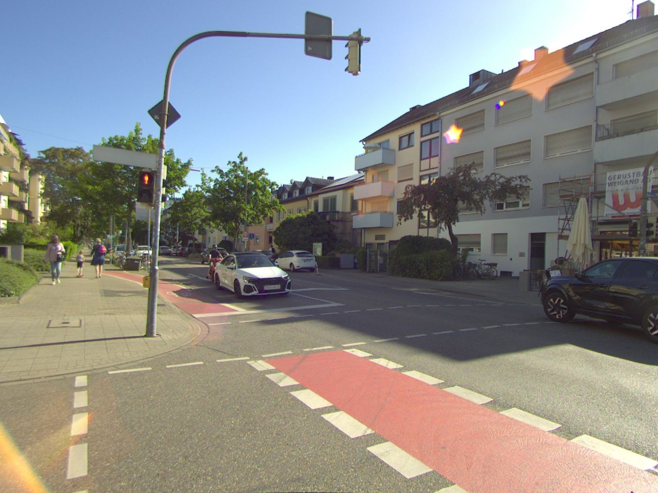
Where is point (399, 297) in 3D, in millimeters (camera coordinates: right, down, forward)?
(2203, 1557, 12882)

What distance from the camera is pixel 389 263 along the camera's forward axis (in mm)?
25562

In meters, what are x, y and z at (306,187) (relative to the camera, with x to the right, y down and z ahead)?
(-2.93, -7.32, 52.38)

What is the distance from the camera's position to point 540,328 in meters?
8.34

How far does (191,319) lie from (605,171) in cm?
2012

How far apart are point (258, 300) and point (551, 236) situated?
20.0m

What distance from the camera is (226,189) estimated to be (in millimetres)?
39517

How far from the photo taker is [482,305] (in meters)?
11.8

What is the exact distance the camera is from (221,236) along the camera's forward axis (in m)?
78.6

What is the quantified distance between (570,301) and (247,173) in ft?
119

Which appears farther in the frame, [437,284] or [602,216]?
[602,216]

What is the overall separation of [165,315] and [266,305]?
2866mm

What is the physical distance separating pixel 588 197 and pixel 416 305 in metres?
15.8

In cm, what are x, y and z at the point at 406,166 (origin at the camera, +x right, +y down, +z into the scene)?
(667, -666, 3544)

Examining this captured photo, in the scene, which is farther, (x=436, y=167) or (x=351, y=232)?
(x=351, y=232)

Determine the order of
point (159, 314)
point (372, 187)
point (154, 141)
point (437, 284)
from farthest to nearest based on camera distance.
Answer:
point (372, 187) → point (437, 284) → point (159, 314) → point (154, 141)

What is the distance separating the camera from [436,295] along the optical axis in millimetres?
14338

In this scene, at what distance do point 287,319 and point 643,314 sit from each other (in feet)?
22.3

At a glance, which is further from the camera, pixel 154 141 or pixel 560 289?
pixel 560 289

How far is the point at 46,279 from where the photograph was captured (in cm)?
1391

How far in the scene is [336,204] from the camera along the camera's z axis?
143ft

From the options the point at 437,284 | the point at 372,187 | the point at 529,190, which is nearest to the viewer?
the point at 437,284

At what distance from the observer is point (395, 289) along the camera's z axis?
16.0 m
